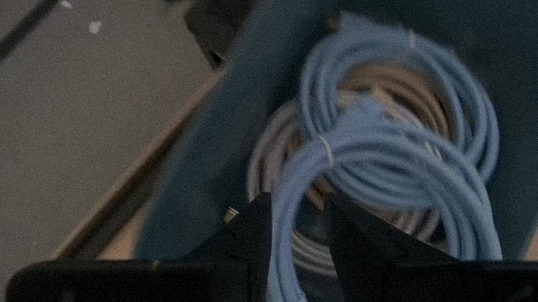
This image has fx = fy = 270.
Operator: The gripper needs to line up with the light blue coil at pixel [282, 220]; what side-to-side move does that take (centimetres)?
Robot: 0.4 centimeters to the left.
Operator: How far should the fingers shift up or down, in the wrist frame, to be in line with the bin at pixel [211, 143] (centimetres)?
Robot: Jog 1.4 centimeters up.
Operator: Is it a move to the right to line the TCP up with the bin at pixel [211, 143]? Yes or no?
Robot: no
